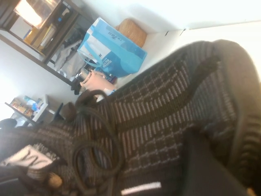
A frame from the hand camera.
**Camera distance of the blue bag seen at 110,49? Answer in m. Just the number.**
1.075

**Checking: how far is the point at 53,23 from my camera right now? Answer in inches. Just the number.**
63.8

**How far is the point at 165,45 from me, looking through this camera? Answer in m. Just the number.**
1.113

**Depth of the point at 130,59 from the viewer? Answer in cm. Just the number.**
113.3

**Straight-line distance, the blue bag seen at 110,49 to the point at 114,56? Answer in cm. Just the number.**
4.2

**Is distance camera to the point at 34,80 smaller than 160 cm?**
no

